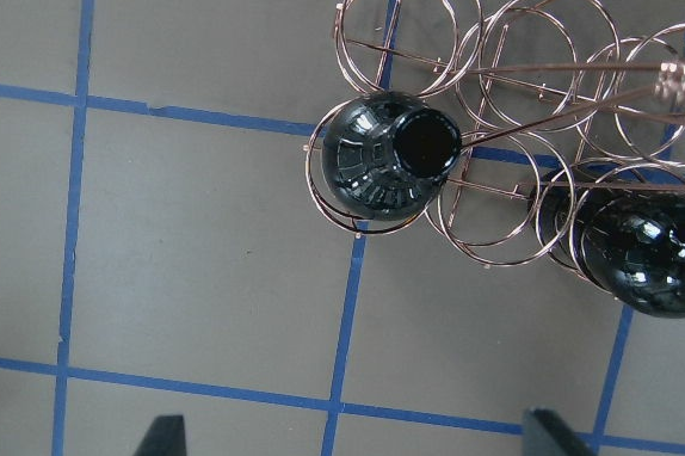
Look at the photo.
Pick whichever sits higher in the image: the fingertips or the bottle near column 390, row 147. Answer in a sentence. In the image, the bottle near column 390, row 147 appears higher than the fingertips.
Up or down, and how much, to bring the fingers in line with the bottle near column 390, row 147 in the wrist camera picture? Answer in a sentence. In the gripper's frame, the bottle near column 390, row 147 sits relative to its pointing line, up or down, at 0.081 m up.
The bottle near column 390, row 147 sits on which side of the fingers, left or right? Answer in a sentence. From the hand's current position, the bottle near column 390, row 147 is to the right.
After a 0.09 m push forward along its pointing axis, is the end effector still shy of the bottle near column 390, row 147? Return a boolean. false
